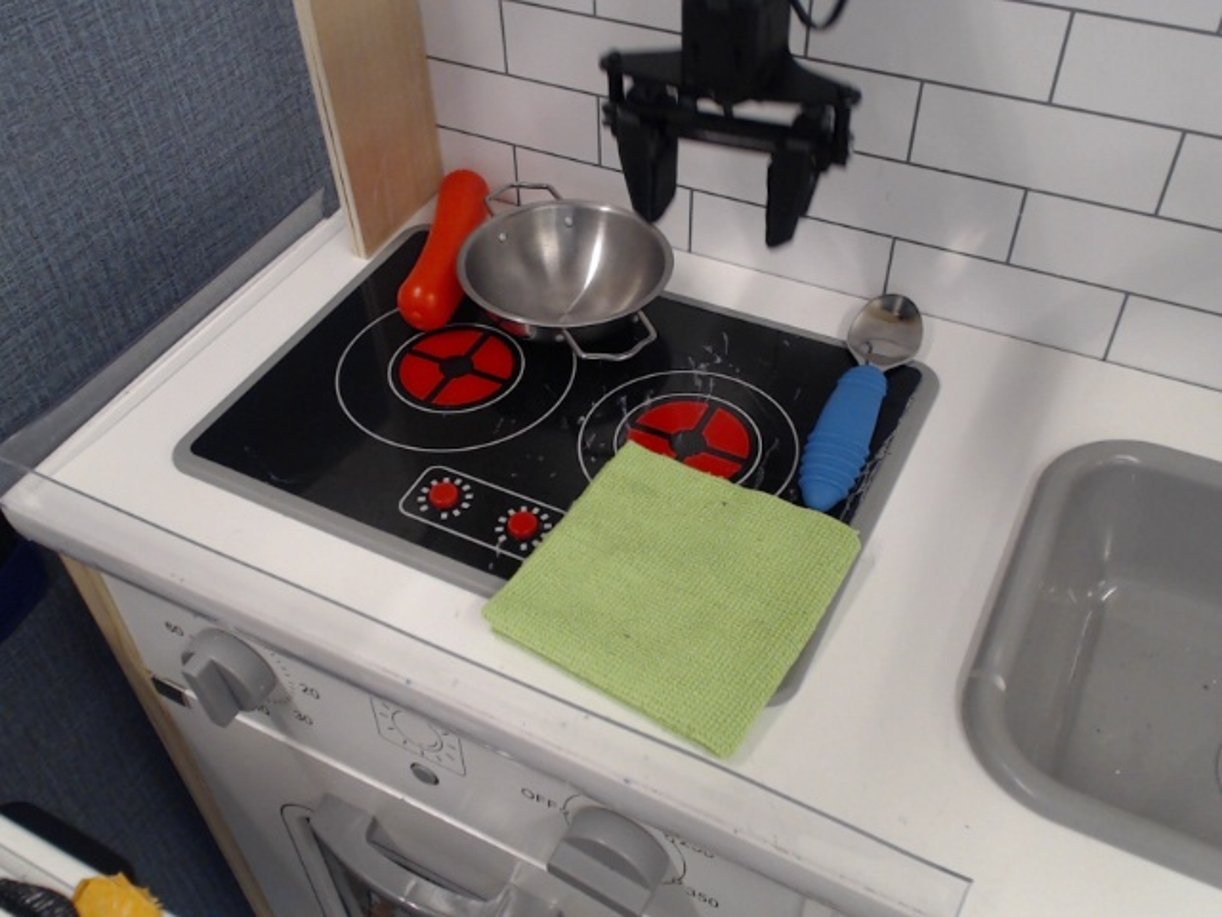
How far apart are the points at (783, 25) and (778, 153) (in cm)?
5.3
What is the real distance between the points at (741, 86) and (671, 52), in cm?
4.3
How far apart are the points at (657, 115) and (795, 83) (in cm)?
5.6
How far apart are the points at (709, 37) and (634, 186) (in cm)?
7.4
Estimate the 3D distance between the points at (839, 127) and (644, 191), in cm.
8.5
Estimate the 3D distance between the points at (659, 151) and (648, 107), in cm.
2.3
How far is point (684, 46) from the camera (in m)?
0.426
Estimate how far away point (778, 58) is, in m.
0.448
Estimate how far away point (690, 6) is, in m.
0.414
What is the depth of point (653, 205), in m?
0.483
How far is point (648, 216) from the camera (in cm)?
48.5
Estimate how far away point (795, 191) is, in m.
0.446
